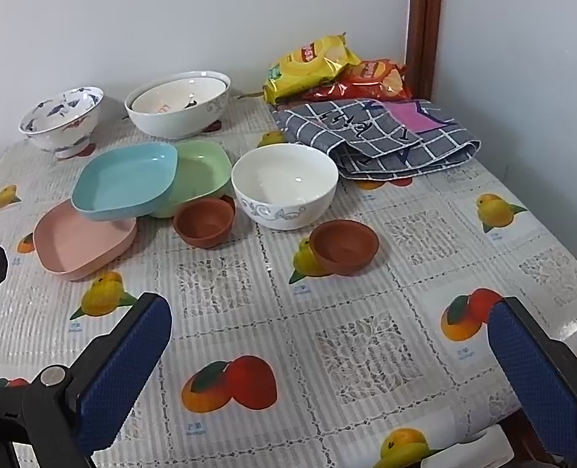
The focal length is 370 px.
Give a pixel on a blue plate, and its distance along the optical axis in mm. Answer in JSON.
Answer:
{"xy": [126, 182], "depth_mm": 467}

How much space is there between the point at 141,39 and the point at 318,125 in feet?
1.406

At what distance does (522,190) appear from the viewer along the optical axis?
1.924 feet

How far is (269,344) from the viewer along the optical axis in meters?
0.335

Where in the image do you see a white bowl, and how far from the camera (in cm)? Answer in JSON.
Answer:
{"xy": [285, 186], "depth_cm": 47.1}

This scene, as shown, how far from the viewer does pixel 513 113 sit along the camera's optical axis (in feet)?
1.822

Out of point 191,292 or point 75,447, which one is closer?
point 75,447

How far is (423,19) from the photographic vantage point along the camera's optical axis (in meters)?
0.687

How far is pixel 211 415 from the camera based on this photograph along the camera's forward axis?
0.939 feet

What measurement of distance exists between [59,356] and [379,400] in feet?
1.020

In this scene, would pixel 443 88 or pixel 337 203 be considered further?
pixel 443 88

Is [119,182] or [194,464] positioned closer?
[194,464]

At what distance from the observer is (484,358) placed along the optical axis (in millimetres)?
301

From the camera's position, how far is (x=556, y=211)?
0.511 m

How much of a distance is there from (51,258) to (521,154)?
0.754m

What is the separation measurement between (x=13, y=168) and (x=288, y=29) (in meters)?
0.631

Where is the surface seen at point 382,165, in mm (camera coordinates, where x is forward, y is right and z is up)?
(496, 129, 93)

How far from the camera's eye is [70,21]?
1.828ft

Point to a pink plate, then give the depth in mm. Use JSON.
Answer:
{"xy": [80, 242], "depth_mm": 433}

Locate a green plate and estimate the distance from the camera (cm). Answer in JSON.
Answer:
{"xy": [201, 167], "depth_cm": 54.3}

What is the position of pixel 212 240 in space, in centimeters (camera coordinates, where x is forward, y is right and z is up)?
(40.5, -8.3, -0.9)
